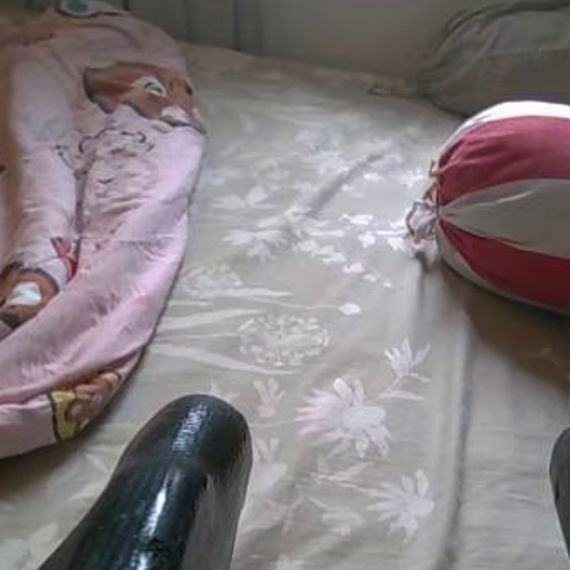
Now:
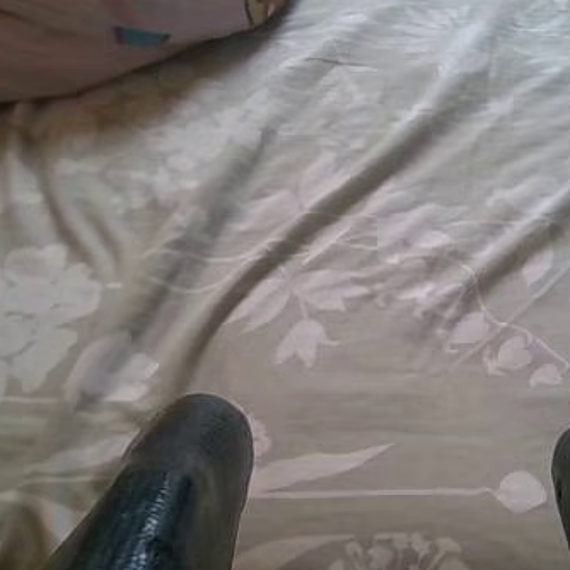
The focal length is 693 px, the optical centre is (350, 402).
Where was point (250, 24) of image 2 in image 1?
[55, 440]
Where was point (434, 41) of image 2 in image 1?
hidden
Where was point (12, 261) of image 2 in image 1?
out of view
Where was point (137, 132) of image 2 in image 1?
out of view
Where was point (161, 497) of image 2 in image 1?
on the gripper
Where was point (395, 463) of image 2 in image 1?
out of view
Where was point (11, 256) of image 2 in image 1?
out of view
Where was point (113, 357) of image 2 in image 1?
out of view
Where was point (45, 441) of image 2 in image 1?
out of view
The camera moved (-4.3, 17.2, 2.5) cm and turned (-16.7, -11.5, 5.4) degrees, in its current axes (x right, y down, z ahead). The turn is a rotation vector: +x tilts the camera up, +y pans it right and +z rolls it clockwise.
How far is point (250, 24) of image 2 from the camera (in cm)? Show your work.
Same point in image 1: (55, 440)
Lens distortion: small
With the camera's turn undone = (55, 440) rotated by (16.7, 11.5, -5.4) degrees = (200, 259)
Shift in y = 259 - 24 = 235 px
Pixels from centre = 259 - 402 = -143 px
Depth = (focal length × move down - pixels from centre × move ahead) / shift = (693 × 17.2 - (-143) × 2.5) / 235 = (11919.6 - (-357.5)) / 235 = 12277.1 / 235 = 52.2 cm
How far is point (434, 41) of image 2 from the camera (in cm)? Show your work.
Same point in image 1: hidden, so can't triangulate
Depth by eye ≈ 50.5 cm
